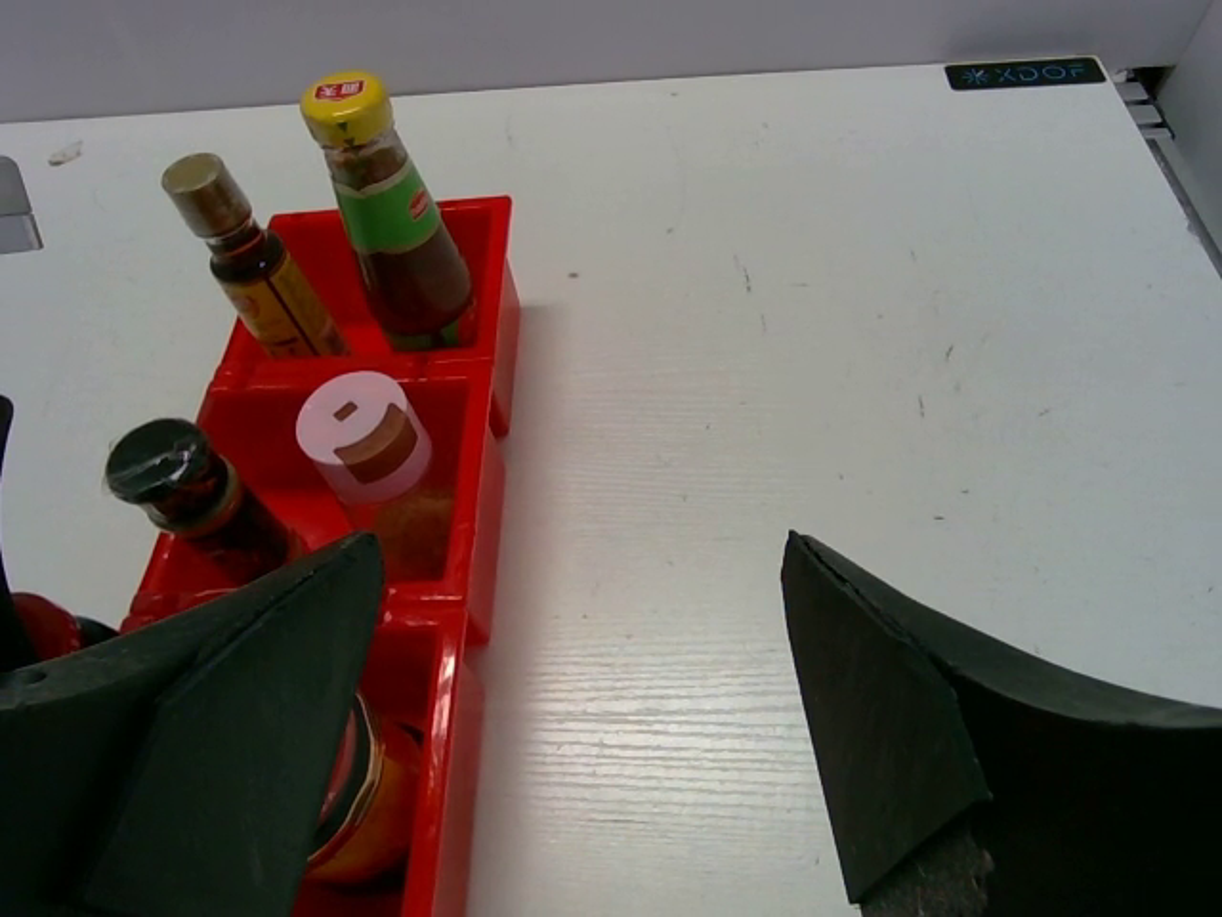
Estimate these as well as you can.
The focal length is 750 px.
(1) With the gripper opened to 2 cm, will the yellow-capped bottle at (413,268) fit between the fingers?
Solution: No
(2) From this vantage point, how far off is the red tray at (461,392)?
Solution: 35.1 cm
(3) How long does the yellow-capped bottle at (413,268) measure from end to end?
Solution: 12.2 cm
